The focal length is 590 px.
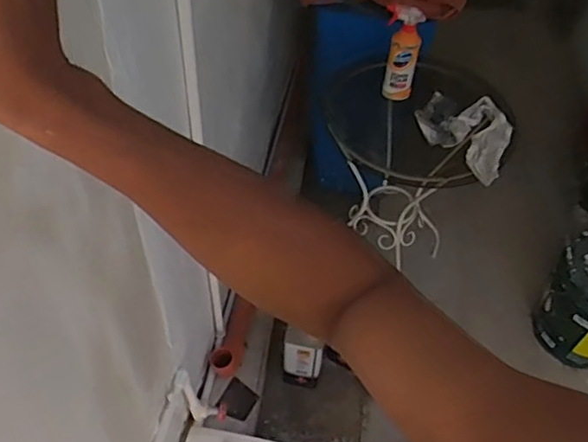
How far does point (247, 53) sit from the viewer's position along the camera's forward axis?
1762mm

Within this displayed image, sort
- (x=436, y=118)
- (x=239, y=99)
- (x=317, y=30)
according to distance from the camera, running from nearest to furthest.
(x=436, y=118) < (x=317, y=30) < (x=239, y=99)

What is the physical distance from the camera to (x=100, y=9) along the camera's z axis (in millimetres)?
663

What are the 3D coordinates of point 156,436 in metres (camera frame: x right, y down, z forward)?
(-0.285, 0.448, 1.241)

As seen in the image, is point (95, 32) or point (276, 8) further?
point (276, 8)

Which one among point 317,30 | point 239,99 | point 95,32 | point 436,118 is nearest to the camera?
point 95,32

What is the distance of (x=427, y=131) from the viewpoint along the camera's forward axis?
1.442m

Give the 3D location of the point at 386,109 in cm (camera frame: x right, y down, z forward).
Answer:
(25.6, -31.1, 165.0)

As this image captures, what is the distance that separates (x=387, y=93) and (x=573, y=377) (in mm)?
1092

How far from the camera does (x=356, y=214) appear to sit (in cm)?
179.9

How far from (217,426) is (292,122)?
0.942 m

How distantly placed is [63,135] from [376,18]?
1265mm

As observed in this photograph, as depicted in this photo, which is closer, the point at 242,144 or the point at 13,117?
the point at 13,117

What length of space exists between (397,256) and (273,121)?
586mm

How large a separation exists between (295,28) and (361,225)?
60.2cm

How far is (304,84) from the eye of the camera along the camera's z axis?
178.7cm

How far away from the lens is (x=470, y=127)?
1454 millimetres

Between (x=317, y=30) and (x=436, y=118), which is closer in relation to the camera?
(x=436, y=118)

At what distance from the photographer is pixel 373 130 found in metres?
1.643

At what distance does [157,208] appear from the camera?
38.3 cm

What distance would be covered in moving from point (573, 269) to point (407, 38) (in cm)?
78.6

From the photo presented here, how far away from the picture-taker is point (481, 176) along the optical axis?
4.481 feet

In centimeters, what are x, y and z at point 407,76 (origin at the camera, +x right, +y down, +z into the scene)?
(28.3, -36.0, 147.5)
